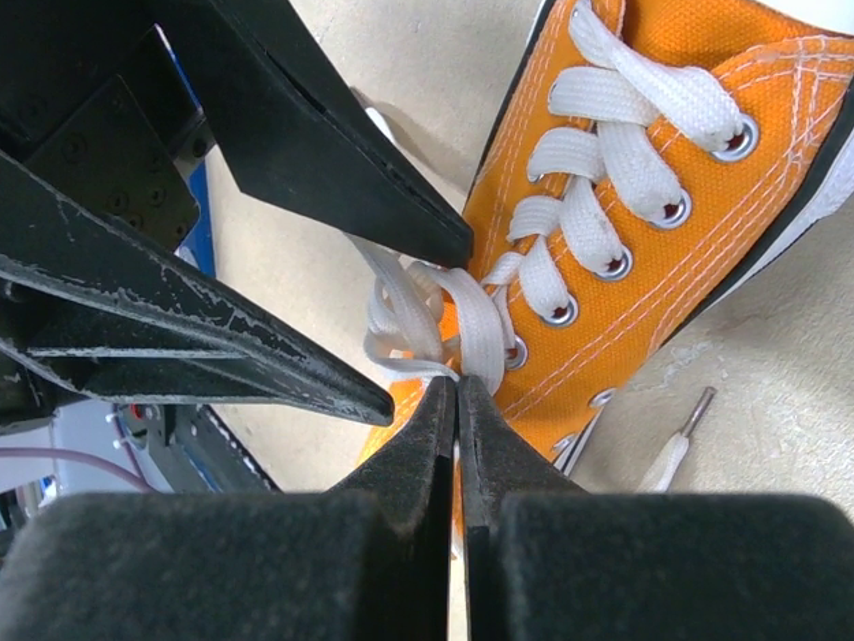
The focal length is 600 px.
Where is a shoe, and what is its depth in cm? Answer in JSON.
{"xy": [707, 104], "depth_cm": 10.8}
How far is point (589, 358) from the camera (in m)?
0.14
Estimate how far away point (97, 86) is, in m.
0.13
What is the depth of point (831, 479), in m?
0.16
